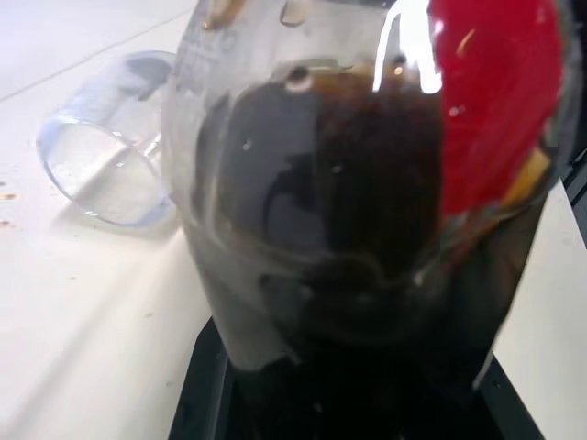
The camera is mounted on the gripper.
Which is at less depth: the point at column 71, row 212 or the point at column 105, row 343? The point at column 105, row 343
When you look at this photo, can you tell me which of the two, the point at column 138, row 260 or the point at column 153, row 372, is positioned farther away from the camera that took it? The point at column 138, row 260
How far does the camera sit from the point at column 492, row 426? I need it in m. 0.060 m
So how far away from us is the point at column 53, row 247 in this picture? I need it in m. 0.163 m
